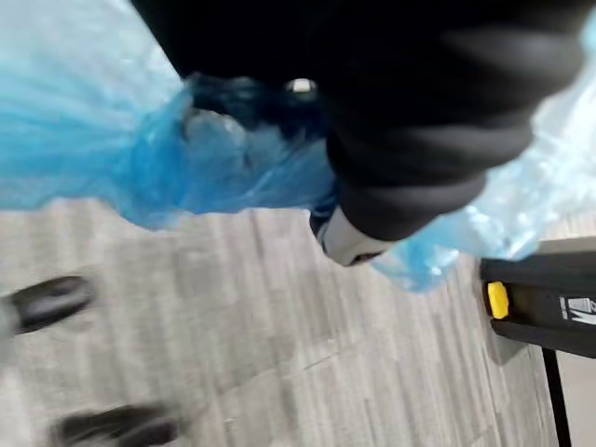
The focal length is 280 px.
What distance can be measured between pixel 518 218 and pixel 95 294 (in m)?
0.615

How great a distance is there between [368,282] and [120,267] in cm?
60.9

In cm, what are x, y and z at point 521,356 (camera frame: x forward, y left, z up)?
(117.8, -89.4, -52.2)

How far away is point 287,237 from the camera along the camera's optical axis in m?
0.697

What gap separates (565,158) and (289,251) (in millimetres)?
628

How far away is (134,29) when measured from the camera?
7.0cm

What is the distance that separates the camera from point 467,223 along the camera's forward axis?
0.305 ft

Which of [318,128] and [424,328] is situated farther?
[424,328]

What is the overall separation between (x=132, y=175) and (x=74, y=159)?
0.056ft

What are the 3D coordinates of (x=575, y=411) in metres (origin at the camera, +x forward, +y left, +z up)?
(1.152, -1.114, -0.748)

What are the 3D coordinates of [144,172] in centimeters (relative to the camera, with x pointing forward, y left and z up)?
(9.5, 5.4, 2.0)

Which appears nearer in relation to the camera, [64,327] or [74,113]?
[74,113]

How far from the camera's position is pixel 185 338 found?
0.566 m

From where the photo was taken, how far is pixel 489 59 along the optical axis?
0.039 m

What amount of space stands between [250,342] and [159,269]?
25.0 cm

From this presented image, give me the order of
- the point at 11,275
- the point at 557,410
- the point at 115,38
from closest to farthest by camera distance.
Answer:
1. the point at 115,38
2. the point at 11,275
3. the point at 557,410

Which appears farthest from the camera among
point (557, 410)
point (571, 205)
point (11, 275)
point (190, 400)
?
point (557, 410)

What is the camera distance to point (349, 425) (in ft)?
2.481

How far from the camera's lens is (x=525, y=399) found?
46.06 inches

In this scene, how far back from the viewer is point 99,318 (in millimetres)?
502

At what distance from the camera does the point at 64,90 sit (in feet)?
0.253

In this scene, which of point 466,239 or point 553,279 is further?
point 553,279

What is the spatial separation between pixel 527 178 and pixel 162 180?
0.390 feet
